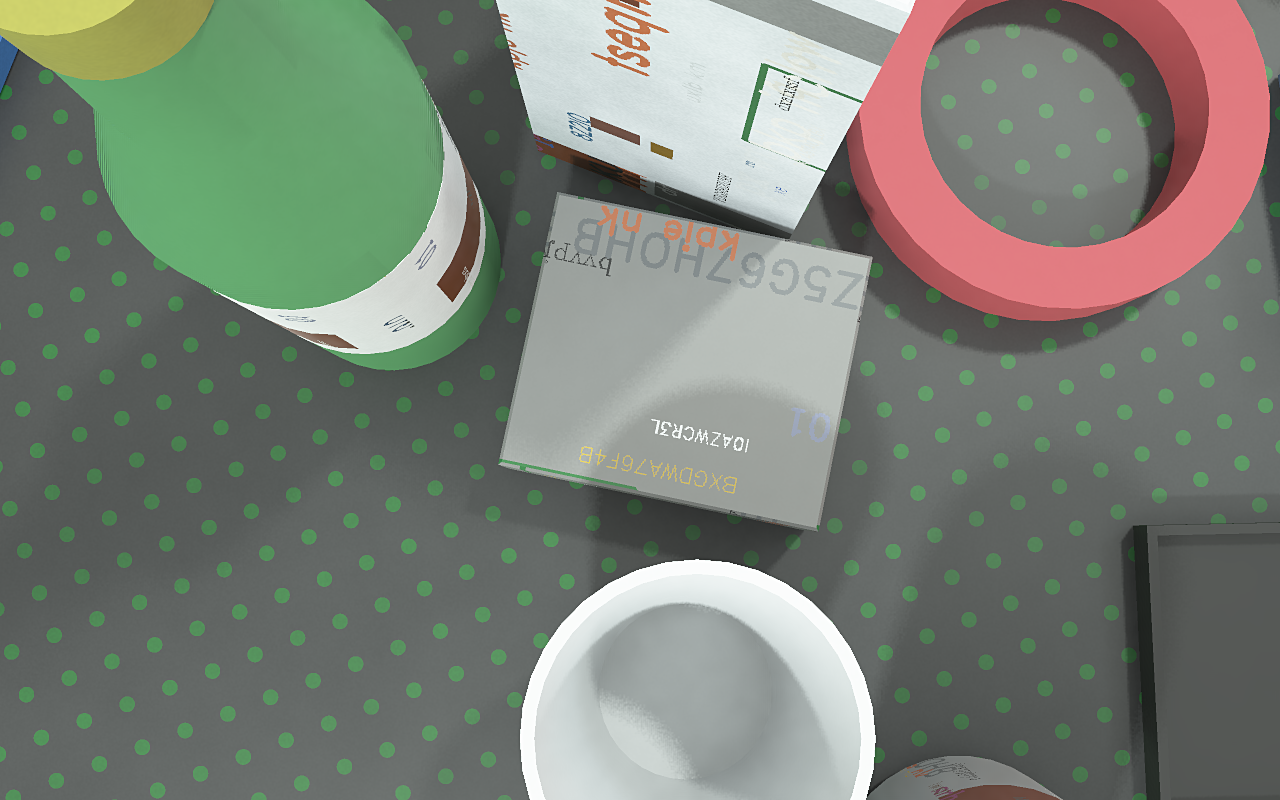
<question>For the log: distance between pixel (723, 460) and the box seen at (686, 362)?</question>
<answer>around 2.7cm</answer>
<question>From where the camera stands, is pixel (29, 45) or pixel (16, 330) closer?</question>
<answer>pixel (29, 45)</answer>
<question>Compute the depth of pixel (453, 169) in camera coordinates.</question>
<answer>around 29.5cm</answer>
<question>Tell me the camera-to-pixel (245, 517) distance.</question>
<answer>around 39.0cm</answer>
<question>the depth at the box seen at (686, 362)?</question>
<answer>around 36.2cm</answer>
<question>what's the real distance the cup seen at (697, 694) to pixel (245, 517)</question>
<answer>around 13.2cm</answer>
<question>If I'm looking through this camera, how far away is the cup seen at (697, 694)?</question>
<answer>around 38.2cm</answer>
